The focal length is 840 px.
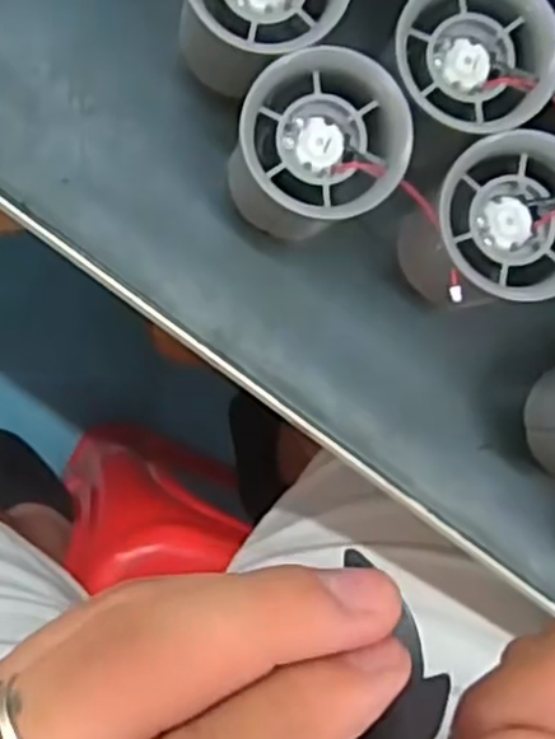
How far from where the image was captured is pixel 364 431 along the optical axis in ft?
1.090

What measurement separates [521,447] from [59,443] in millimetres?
821

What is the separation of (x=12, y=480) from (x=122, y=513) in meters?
0.234

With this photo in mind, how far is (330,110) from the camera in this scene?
0.288 metres

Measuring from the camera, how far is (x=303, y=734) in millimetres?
130

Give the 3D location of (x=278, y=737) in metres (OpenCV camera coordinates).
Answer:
(-0.001, 0.056, 0.129)

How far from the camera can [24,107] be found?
12.15 inches

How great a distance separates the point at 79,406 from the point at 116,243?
2.766 feet

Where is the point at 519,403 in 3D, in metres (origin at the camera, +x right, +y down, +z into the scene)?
(0.093, 0.014, 0.344)

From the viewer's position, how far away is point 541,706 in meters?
0.157

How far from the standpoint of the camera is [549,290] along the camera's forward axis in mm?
295

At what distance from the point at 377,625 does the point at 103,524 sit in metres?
0.539

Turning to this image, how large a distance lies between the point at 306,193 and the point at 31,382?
2.934 ft

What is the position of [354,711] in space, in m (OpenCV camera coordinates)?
(0.011, 0.054, 0.135)

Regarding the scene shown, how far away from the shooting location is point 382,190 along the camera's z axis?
0.284 metres

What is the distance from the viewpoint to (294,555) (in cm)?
49.7

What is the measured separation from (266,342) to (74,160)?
101mm

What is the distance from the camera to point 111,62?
316 millimetres
